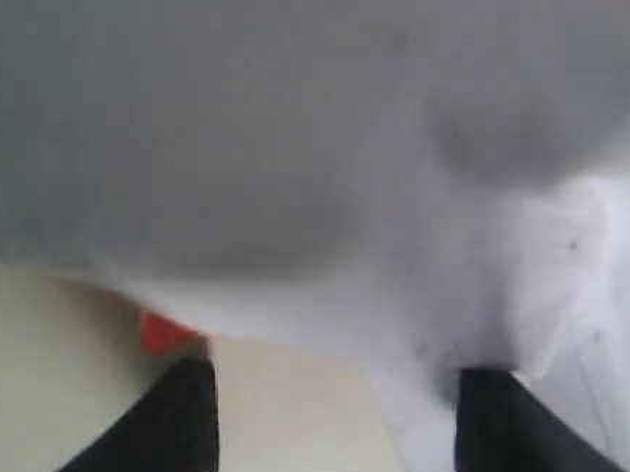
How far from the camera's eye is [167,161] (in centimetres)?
10.9

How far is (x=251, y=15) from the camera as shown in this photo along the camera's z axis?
0.347ft

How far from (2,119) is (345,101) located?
5.1 centimetres

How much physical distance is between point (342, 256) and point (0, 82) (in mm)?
57

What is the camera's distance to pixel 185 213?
0.11m

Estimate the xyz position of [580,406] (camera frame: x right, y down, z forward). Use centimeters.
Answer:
(5.1, 3.3, 13.7)

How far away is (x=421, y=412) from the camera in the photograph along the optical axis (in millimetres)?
130

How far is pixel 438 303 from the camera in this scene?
123 mm

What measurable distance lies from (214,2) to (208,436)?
6.6 cm

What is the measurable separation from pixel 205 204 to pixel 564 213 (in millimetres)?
62

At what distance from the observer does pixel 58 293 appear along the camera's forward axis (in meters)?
0.11

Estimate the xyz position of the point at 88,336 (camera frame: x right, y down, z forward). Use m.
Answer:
(-0.036, 0.016, 0.116)

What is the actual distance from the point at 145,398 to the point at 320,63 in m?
0.06

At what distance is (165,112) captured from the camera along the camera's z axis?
4.23 inches

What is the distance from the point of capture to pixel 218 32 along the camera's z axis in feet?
0.35

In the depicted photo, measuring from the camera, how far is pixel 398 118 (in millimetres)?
114

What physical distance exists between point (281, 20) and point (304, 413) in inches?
2.68

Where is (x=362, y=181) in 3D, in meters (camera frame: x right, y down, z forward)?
(0.008, -0.009, 0.115)
